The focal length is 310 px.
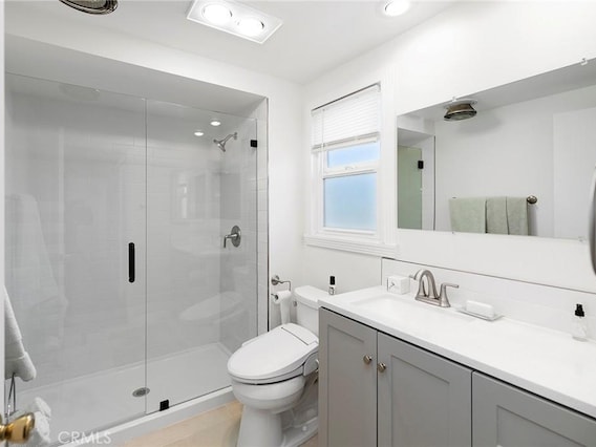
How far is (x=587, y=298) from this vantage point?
42.2 inches

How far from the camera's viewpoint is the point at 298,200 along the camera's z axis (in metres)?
2.50

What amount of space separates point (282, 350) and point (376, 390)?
682 millimetres

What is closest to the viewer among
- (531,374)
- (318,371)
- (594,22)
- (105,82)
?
(531,374)

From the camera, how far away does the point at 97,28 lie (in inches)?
69.0

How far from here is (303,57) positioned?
6.74 feet

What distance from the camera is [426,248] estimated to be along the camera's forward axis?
5.31 ft

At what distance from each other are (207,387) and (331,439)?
115 centimetres

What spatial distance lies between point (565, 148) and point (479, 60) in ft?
1.83

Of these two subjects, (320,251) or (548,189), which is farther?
(320,251)

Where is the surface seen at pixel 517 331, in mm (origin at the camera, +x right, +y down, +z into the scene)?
(861, 421, 1163)

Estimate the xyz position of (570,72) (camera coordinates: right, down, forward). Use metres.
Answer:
(1.03, -0.57, 1.11)

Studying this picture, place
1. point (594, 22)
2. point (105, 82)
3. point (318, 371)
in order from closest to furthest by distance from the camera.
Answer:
point (594, 22) → point (318, 371) → point (105, 82)

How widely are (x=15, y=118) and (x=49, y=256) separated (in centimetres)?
89

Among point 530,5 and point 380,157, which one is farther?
point 380,157

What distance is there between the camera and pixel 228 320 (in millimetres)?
2652

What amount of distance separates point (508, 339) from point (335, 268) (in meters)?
1.21

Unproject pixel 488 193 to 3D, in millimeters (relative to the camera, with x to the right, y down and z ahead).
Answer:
(872, -137, 1364)

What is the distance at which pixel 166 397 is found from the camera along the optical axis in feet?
6.94

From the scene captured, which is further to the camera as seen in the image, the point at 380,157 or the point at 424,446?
the point at 380,157

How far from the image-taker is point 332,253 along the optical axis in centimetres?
222

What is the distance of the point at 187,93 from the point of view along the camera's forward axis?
2.31 m

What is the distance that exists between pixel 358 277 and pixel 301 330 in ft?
1.66
